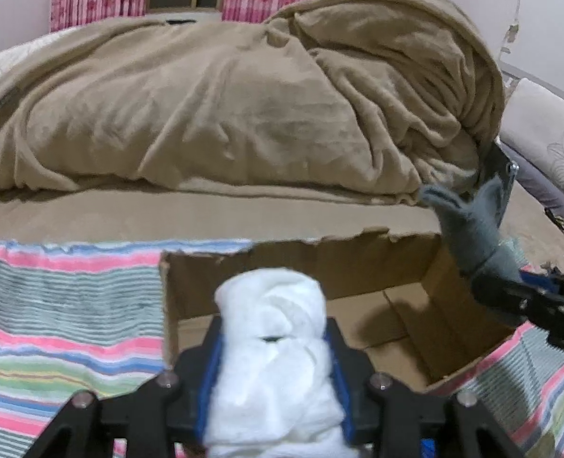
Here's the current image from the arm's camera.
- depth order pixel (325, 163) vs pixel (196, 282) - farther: Pixel (325, 163)
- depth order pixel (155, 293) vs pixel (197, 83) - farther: Pixel (197, 83)
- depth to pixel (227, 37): 49 cm
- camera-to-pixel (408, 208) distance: 48 cm
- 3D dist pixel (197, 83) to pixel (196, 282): 28 cm
